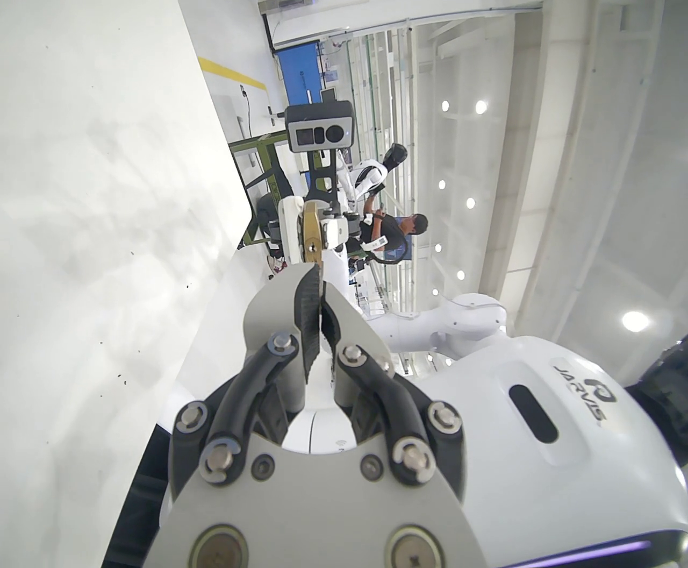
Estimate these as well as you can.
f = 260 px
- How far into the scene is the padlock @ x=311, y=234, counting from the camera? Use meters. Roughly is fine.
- 0.17 meters
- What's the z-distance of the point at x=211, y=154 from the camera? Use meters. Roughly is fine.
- 0.49 meters
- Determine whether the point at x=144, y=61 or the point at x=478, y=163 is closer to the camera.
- the point at x=144, y=61
